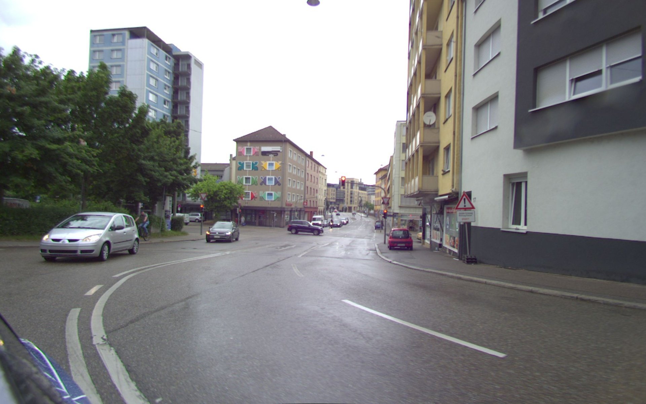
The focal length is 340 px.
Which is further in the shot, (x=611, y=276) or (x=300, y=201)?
(x=300, y=201)

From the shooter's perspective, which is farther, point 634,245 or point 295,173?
point 295,173

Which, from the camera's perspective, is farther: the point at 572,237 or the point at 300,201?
the point at 300,201

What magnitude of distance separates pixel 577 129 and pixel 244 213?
190 ft

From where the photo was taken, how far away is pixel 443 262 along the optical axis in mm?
14910

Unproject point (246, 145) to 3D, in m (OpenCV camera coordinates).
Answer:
(-13.71, -10.22, 64.08)

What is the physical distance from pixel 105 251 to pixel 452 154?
659 inches

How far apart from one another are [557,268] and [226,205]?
51414 millimetres

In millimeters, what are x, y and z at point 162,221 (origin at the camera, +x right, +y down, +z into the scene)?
(-12516, 1573, 27004)

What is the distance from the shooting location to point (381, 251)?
21624mm

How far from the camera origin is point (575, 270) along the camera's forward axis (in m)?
9.73

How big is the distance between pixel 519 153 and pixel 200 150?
6762cm

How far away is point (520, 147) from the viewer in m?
11.3

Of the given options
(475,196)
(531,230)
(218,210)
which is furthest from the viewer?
(218,210)

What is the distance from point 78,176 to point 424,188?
2015 centimetres

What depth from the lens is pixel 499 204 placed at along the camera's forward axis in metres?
12.8

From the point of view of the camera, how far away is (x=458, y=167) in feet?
54.0

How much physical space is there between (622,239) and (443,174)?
1108cm

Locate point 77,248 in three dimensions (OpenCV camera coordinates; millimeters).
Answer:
(-7347, 1407, 10271)

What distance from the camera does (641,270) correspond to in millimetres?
8307

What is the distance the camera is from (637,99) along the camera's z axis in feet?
27.2

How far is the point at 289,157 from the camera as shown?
64.1 m

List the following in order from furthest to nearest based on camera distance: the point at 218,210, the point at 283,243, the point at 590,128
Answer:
the point at 218,210, the point at 283,243, the point at 590,128
